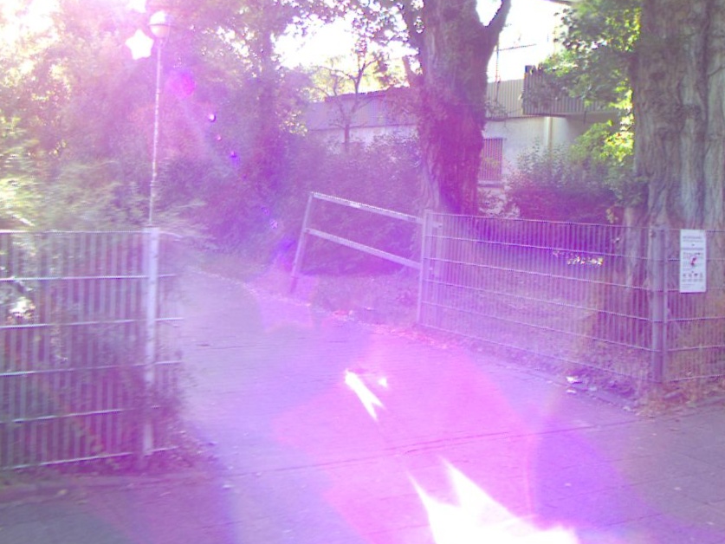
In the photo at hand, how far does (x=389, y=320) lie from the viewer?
827cm

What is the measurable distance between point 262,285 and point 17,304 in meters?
6.01

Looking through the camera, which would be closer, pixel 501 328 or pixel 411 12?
pixel 501 328

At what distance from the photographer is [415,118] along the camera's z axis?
10829 mm

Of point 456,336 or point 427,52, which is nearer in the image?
point 456,336

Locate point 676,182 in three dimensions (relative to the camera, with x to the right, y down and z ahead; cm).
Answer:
(276, -79, 798)

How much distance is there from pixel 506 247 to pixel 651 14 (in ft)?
20.3

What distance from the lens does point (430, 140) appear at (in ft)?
35.9

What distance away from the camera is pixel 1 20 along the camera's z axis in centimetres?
2827

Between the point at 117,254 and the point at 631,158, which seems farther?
the point at 631,158

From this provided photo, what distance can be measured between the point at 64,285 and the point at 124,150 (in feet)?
49.0

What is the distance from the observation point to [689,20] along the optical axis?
7.67 m

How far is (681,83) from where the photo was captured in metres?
7.81

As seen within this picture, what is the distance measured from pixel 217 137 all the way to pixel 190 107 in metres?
2.13

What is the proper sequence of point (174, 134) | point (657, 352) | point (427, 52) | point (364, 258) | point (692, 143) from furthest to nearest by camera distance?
point (174, 134), point (364, 258), point (427, 52), point (692, 143), point (657, 352)

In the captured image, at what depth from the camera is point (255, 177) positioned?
13025mm

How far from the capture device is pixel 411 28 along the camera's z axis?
1120 centimetres

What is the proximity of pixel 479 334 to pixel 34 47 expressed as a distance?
23.6 meters

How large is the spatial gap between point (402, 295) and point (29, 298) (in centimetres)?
603

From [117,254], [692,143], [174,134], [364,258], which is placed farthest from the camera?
[174,134]

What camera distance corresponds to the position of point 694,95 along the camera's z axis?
7778 millimetres

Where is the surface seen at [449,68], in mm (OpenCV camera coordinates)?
(1067, -2438, 10658)

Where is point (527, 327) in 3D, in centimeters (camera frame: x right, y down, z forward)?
(147, 46, 810)
